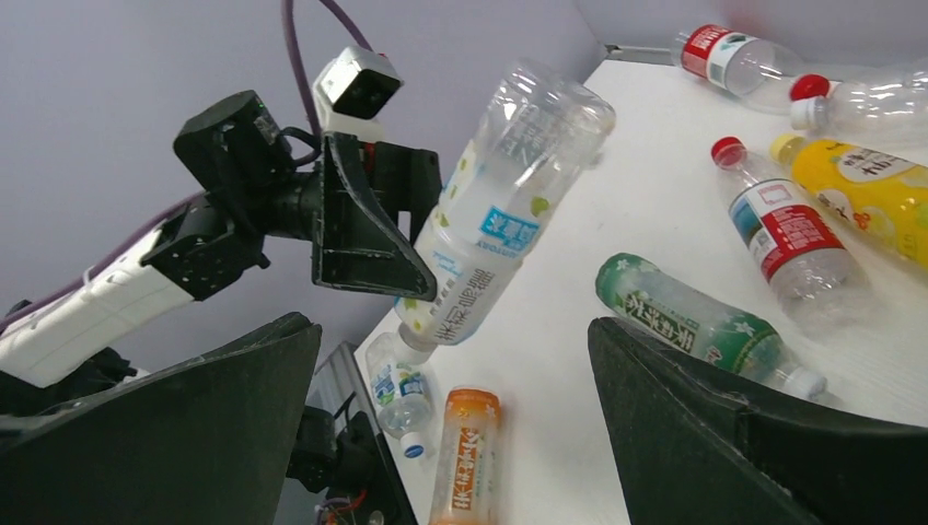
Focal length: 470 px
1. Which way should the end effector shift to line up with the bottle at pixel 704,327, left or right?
Right, no doubt.
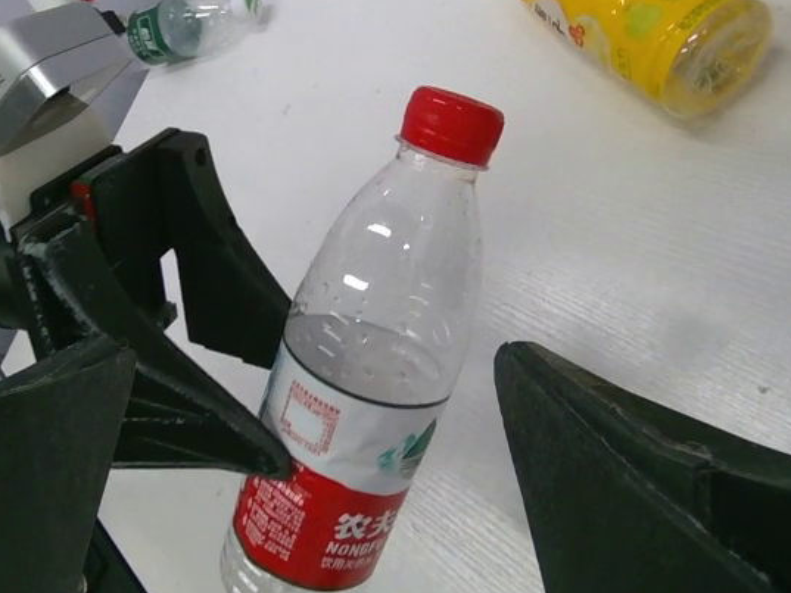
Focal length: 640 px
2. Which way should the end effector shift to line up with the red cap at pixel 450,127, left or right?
Right, no doubt.
